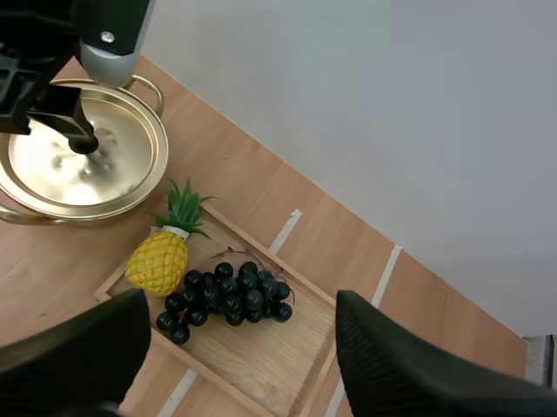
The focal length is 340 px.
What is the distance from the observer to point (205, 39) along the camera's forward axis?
17.01 inches

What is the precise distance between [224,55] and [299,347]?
1.261 feet

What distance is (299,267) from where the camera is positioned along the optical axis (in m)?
0.464

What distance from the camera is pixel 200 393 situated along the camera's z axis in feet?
1.184

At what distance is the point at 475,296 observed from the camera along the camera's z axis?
533 mm

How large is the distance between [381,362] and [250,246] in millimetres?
362

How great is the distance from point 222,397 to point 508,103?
41.3 centimetres

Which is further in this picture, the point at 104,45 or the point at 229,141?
the point at 229,141

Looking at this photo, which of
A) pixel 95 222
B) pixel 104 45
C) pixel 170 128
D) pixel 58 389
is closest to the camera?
pixel 58 389

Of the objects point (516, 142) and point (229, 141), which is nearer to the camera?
point (516, 142)

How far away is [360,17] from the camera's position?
31.8 centimetres

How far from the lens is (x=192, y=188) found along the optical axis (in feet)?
1.497

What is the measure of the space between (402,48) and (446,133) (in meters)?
0.103

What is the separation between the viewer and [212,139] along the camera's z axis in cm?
49.9

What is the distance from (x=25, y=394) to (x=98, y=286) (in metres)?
0.347

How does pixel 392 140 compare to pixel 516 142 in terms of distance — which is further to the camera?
pixel 392 140

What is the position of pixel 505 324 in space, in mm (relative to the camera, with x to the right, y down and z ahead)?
(368, 185, 547)

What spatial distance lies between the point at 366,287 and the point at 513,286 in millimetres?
208

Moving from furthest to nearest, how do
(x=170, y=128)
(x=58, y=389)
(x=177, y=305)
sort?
(x=170, y=128) → (x=177, y=305) → (x=58, y=389)

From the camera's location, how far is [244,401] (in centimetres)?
35.3

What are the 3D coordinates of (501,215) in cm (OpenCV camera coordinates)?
(26.5, 0.4, 40.0)

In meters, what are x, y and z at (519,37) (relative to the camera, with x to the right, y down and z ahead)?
(0.192, -0.140, 0.268)

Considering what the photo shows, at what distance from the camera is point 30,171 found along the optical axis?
0.327 meters
